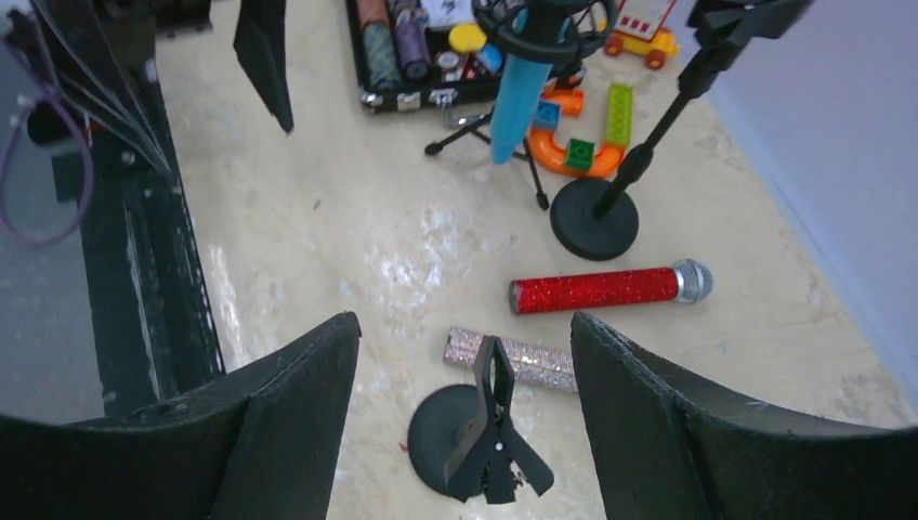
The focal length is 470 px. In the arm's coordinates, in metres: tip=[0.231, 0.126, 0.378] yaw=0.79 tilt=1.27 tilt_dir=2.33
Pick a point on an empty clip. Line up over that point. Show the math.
Empty clip: at (494, 433)
Spot straight below the gripper: (437, 448)
Offset right in the picture ~ 0.022 m
Offset up in the picture ~ -0.015 m (measured in the arm's xy plane; from this camera angle, the point appears above the landing spot)
Picture right, in the arm's axes = (cos(yaw), sin(yaw)) = (cos(0.79), sin(0.79)) = (0.704, 0.710)
Picture up, in the arm's axes = (-sin(yaw), cos(yaw)) = (-0.710, 0.704)
Move = offset right * picture right + offset up * picture up = 0.022 * (0.704, 0.710) + (-0.015) * (-0.710, 0.704) = (0.026, 0.005) m
Goal = tip + move = (0.231, 0.126) + (0.026, 0.005) = (0.257, 0.131) m
Length of the move = sqrt(0.026**2 + 0.005**2) = 0.026 m
Lined up before moving (within 0.02 m)? 0.026 >= 0.02, so no
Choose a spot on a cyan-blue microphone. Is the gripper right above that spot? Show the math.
Cyan-blue microphone: at (519, 87)
Spot straight below the gripper: (437, 448)
Offset right in the picture ~ 0.050 m
Offset up in the picture ~ 0.234 m
Picture right, in the arm's axes = (cos(yaw), sin(yaw)) = (cos(0.79), sin(0.79)) = (0.704, 0.710)
Picture up, in the arm's axes = (-sin(yaw), cos(yaw)) = (-0.710, 0.704)
Move = offset right * picture right + offset up * picture up = 0.050 * (0.704, 0.710) + 0.234 * (-0.710, 0.704) = (-0.131, 0.200) m
Goal = tip + move = (0.231, 0.126) + (-0.131, 0.200) = (0.100, 0.326) m
Length of the move = sqrt((-0.131)**2 + 0.200**2) = 0.239 m
Lined up (within 0.02 m)? 0.239 >= 0.02, so no
